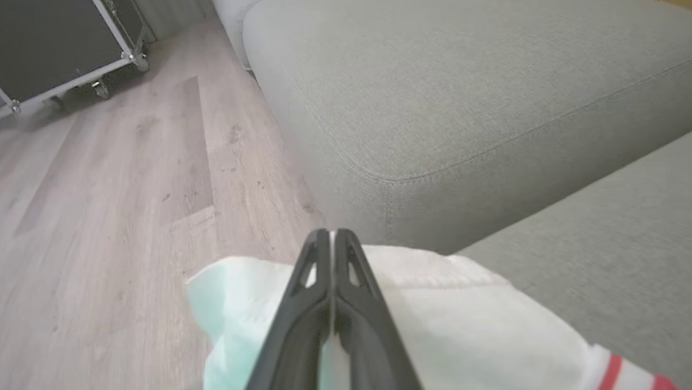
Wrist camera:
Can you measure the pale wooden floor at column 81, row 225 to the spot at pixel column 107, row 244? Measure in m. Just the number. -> 0.196
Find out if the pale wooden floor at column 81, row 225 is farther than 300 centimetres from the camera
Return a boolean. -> false
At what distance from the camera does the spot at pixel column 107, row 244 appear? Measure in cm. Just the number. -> 97.1
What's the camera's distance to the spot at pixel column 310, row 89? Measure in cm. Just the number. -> 58.5
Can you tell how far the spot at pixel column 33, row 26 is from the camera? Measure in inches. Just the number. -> 65.9
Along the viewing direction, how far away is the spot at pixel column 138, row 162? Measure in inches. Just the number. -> 51.1
